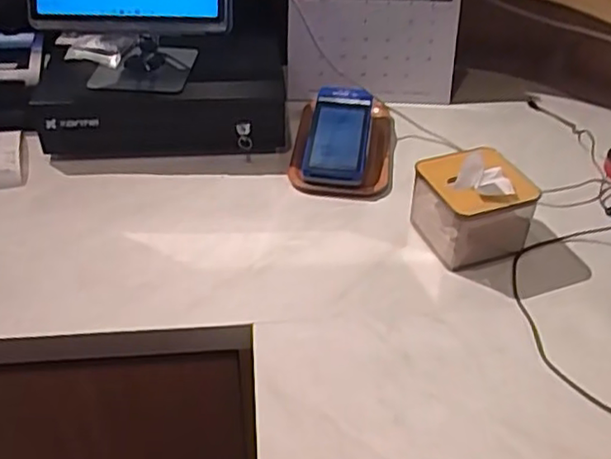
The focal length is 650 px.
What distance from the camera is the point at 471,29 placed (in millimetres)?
1054

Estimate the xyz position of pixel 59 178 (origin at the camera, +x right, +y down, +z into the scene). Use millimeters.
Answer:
(-340, -71, 903)

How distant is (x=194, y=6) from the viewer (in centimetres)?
94.7

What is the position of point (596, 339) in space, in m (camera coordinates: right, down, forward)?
(0.301, 0.114, 0.673)

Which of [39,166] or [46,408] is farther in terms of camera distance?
[39,166]

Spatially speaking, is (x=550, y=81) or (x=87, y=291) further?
(x=550, y=81)

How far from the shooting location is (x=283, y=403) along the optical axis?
0.614 m

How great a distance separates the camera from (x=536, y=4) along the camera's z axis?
1.006m

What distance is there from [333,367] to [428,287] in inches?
6.25

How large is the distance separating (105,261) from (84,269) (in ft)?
0.079

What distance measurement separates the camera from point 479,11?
40.22 inches

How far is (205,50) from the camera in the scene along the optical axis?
3.064 feet

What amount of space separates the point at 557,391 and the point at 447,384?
10.5 centimetres

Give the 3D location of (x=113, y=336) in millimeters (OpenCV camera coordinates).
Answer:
(-202, 112, 686)

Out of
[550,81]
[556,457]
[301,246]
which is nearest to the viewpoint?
[556,457]

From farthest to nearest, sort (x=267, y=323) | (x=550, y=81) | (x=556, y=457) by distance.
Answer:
(x=550, y=81) → (x=267, y=323) → (x=556, y=457)

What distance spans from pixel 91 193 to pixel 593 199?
2.163 ft

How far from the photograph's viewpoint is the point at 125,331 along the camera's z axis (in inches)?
26.87

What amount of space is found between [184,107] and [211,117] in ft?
0.129

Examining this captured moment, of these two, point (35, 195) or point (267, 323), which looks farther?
point (35, 195)

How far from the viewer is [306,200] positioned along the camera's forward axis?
0.866 m

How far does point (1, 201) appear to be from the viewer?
33.46 inches

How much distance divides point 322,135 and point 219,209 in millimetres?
181
